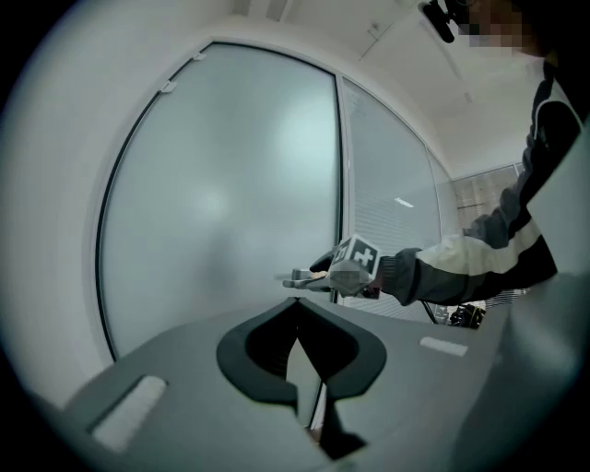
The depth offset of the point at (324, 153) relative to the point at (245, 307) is 0.132 meters.
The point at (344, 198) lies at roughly 0.503 meters from the camera.
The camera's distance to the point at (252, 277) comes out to 0.405 meters.
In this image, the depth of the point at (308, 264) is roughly 0.471 meters.
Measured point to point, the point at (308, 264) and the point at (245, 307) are 0.249 meters apart.
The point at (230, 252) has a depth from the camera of 0.387 meters.
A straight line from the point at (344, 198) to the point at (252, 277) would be 0.427 meters long.
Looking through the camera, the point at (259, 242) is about 0.419 meters away.
